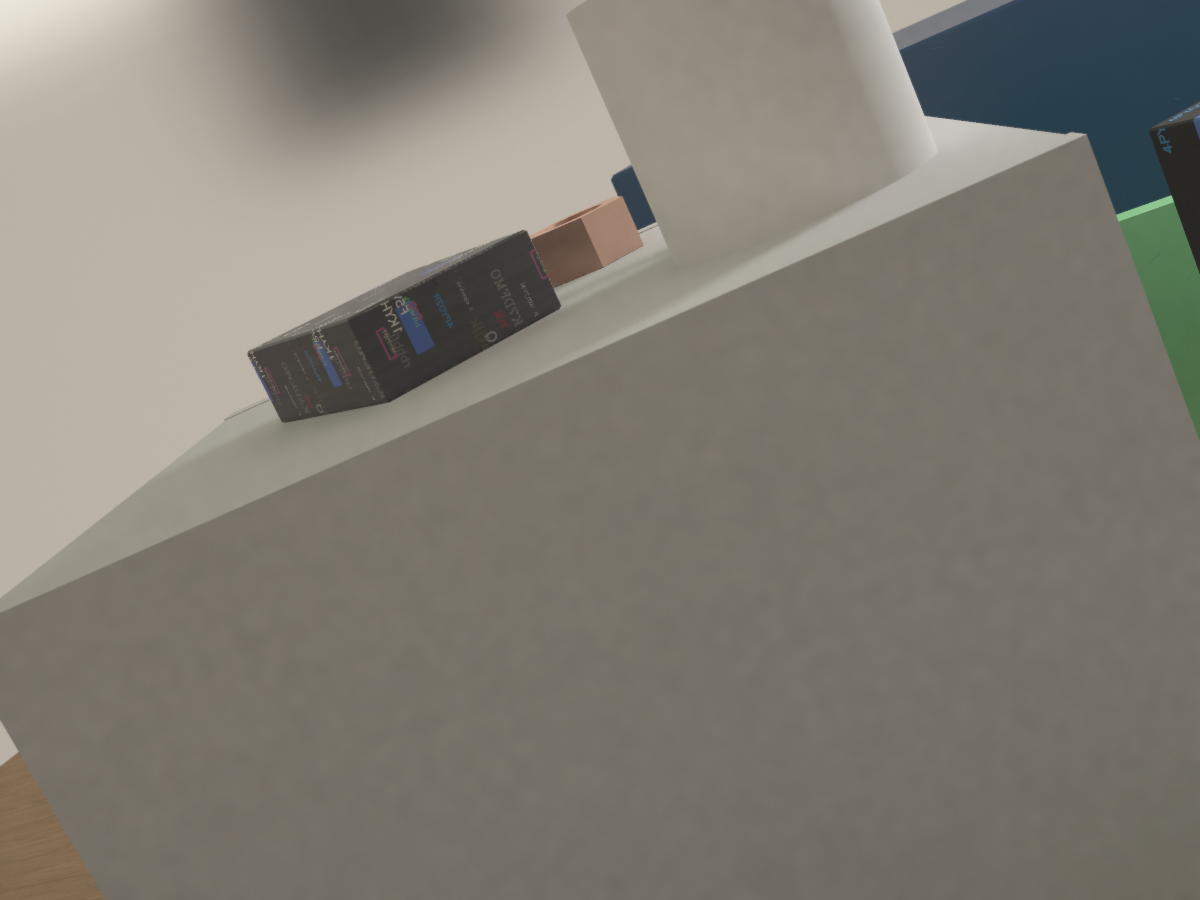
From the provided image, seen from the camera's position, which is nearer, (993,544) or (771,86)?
(993,544)

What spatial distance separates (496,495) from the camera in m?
0.377

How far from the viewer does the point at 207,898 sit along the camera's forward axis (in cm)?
40.9

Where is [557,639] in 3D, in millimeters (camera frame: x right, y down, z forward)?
(-11, 50, 386)

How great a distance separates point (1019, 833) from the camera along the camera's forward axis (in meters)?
0.395

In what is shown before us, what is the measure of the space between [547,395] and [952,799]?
15.4 centimetres

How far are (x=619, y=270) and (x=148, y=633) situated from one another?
0.696 ft

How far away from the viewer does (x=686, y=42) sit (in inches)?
16.12

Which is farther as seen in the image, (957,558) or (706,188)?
(706,188)

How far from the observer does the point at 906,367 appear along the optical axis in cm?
36.5

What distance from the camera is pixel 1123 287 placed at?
35.8cm

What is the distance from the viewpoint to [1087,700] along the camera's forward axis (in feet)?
1.262

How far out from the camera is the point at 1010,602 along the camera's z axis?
379mm

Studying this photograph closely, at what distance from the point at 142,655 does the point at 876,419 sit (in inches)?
7.98

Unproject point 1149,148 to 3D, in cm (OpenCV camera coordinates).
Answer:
(56.9, -31.2, 152.0)

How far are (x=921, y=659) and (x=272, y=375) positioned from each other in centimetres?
24.9

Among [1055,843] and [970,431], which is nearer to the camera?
[970,431]
